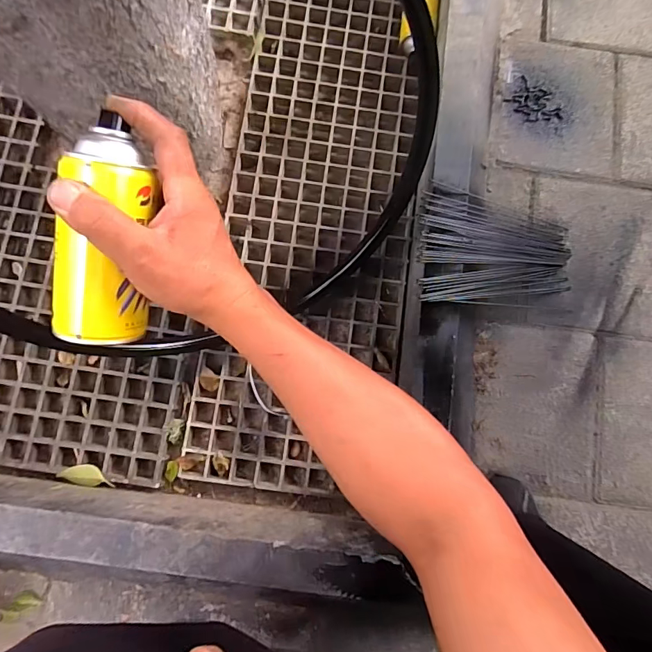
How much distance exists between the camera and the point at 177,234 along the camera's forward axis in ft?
0.981

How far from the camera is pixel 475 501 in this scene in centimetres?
29.0

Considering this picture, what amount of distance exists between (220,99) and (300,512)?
72.7cm

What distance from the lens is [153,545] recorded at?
0.578m

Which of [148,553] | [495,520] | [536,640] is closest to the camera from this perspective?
[536,640]

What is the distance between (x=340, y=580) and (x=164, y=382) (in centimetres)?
39.6

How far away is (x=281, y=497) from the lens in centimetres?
72.2

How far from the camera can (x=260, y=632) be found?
2.015 feet

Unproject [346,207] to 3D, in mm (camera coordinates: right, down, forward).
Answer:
(38, -212, 770)

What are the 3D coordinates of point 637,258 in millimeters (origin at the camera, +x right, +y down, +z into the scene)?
(489, -106, 671)

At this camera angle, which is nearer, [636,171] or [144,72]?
[144,72]

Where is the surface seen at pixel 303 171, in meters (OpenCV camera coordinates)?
(-0.041, -0.276, 0.767)

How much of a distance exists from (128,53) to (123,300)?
30.1 centimetres

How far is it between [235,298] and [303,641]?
538 millimetres

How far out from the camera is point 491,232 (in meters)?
0.650

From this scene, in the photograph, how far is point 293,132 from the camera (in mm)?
799

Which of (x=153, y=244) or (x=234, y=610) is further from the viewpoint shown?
(x=234, y=610)

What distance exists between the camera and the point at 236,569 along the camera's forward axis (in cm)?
57.3

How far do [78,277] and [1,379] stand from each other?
0.538m

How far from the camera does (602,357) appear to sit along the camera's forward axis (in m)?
0.661

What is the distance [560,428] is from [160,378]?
2.060 feet

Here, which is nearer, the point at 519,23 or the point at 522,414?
the point at 522,414

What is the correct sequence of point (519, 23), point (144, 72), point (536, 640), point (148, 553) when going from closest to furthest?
point (536, 640)
point (144, 72)
point (148, 553)
point (519, 23)
